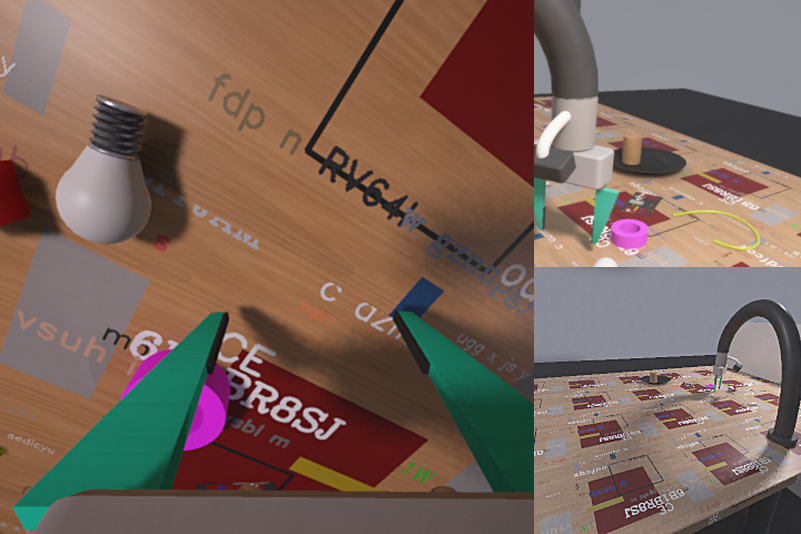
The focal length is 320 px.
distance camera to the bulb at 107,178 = 11.3 cm
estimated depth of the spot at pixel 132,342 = 17.3 cm
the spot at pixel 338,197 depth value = 13.9 cm
